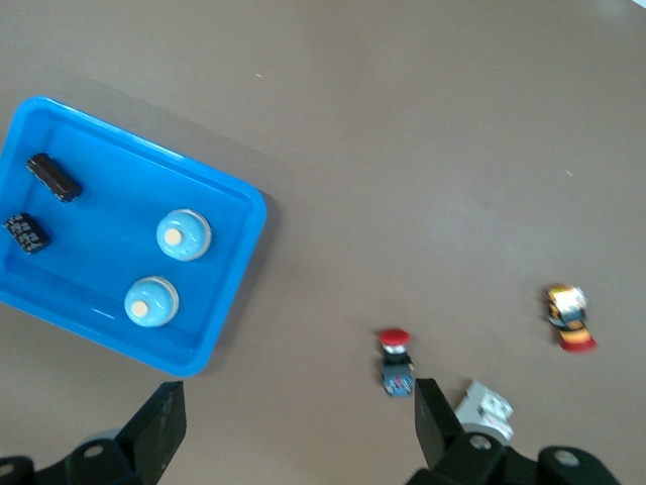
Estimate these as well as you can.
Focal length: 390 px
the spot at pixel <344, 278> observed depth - 505 millimetres.
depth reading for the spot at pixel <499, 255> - 492 millimetres.
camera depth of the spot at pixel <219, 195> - 497 millimetres.
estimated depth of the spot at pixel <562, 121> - 472 millimetres.
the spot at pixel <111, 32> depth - 483 millimetres.
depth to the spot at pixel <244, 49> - 479 millimetres.
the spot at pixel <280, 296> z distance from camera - 511 millimetres.
